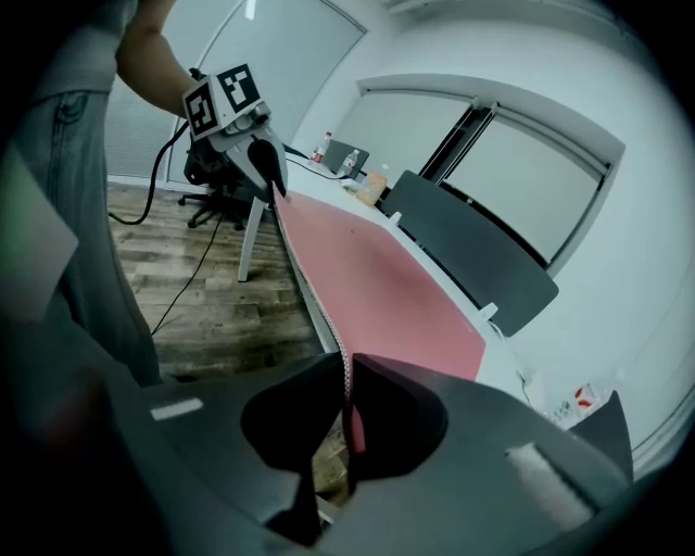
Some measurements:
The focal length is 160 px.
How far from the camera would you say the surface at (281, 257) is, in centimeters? 129.9cm
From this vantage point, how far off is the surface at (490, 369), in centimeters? 22.0cm
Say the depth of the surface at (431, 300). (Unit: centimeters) 25.8cm
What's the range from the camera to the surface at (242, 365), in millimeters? 621mm
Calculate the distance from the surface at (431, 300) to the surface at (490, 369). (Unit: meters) 0.184m
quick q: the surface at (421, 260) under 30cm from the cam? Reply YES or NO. NO
